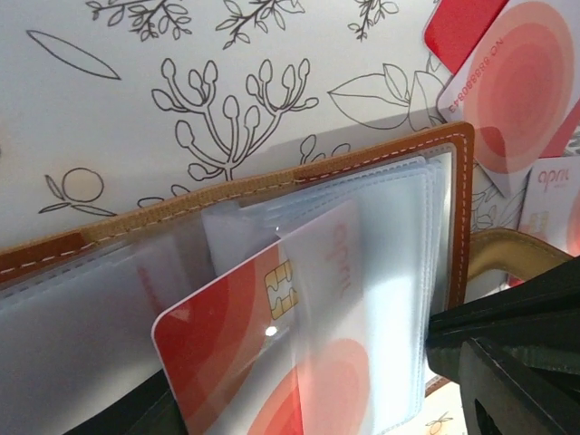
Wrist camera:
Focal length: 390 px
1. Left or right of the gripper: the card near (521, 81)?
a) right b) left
a) right
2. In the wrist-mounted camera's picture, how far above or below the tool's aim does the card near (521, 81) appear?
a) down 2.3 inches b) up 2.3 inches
b) up 2.3 inches
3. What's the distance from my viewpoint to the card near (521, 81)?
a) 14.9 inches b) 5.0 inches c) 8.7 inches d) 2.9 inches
b) 5.0 inches
